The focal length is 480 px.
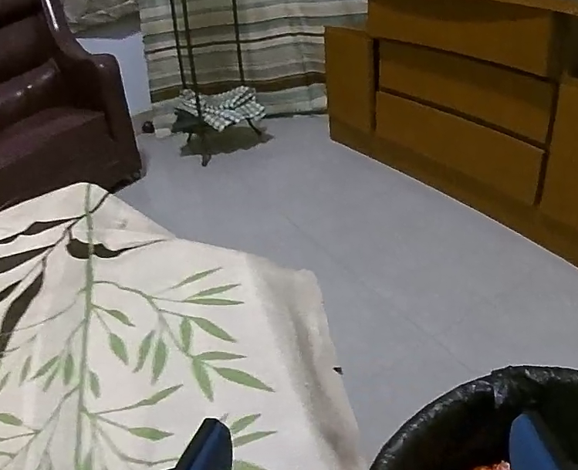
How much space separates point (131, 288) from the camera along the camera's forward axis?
0.259m

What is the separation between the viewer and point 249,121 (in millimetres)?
2105

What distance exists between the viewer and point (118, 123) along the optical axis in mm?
1738

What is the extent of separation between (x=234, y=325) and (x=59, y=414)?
0.311 ft

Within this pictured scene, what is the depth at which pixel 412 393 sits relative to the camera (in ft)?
2.826

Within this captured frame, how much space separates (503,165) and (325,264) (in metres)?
0.567

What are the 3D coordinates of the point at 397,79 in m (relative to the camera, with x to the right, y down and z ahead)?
(0.336, -0.517, 1.467)

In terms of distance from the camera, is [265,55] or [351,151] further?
[265,55]

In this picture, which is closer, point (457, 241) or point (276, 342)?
point (276, 342)

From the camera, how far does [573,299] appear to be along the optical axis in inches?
39.57

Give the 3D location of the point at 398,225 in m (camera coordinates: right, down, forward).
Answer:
(0.319, -0.030, 1.366)

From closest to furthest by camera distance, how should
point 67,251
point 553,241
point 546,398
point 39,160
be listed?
point 546,398 < point 67,251 < point 553,241 < point 39,160

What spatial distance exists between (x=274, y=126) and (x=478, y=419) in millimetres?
2023

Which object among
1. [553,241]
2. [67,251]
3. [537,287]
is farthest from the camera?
[553,241]

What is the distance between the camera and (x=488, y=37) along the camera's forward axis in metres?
1.059

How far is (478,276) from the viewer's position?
3.711 feet

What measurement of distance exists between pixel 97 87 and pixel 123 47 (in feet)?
2.093

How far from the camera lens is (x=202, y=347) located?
8.15 inches

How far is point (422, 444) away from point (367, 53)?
1.474 m

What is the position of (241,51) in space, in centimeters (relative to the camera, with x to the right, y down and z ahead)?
(-23.1, -81.1, 198.3)

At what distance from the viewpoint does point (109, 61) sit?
164.6cm

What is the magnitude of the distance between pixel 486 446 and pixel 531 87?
3.322ft

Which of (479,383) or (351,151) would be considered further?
(351,151)
